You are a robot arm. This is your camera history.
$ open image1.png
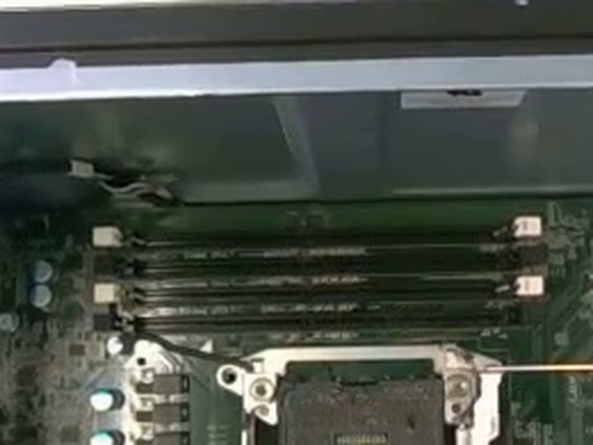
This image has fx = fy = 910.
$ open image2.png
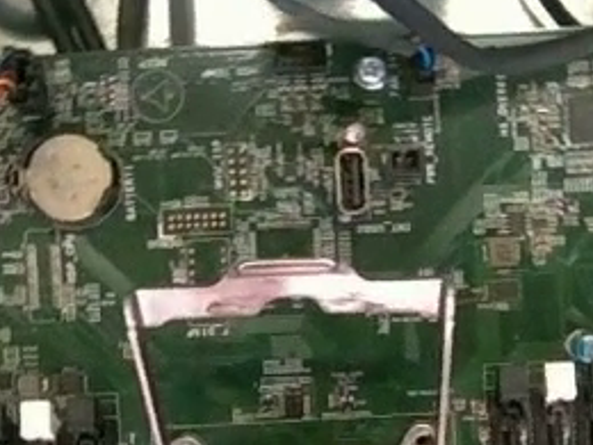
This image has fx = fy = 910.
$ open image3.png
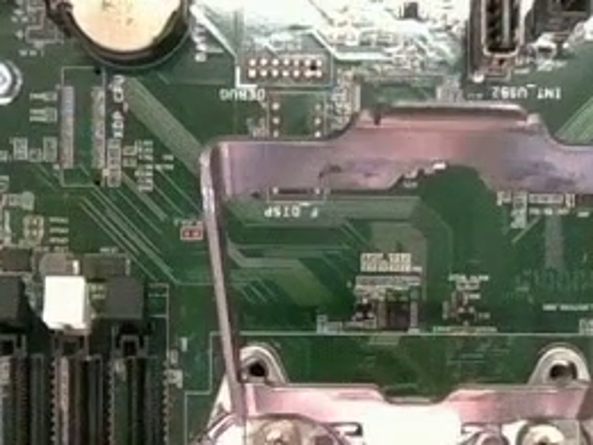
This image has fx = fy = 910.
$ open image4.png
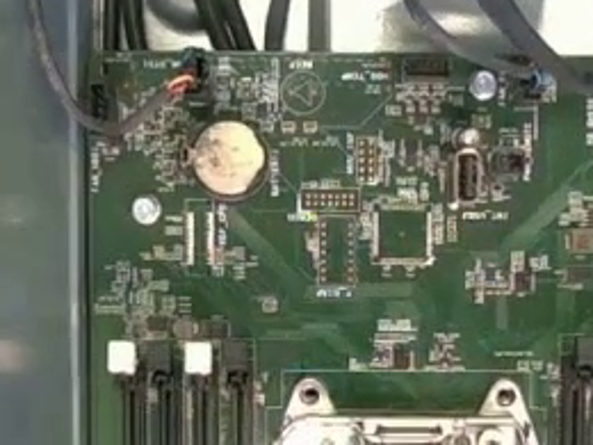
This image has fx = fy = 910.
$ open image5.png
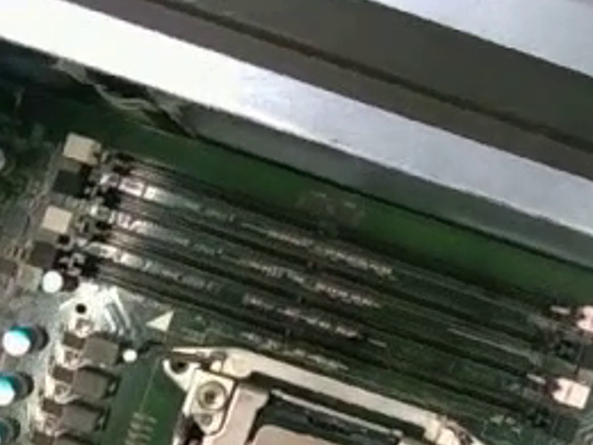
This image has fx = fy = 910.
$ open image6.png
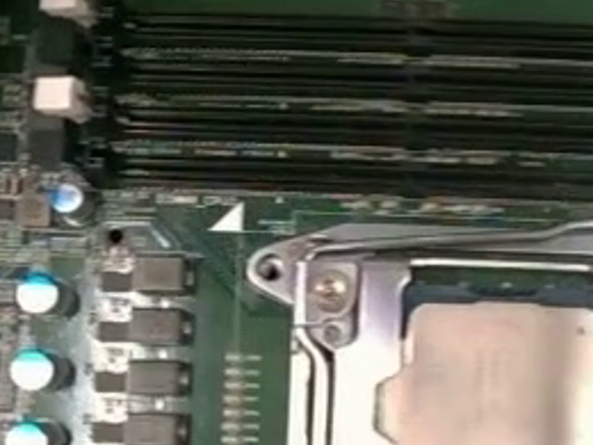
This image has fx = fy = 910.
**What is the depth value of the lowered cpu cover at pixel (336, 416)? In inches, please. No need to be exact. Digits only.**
7

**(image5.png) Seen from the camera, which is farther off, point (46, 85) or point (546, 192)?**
point (46, 85)

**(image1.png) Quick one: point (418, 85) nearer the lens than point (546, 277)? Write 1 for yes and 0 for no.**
1

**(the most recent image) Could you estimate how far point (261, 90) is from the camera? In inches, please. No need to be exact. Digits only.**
7

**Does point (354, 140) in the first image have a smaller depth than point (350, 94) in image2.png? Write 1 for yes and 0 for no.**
0

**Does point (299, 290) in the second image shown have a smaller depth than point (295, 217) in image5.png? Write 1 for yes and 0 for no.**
1

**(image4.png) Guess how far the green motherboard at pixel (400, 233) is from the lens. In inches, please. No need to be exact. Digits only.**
10

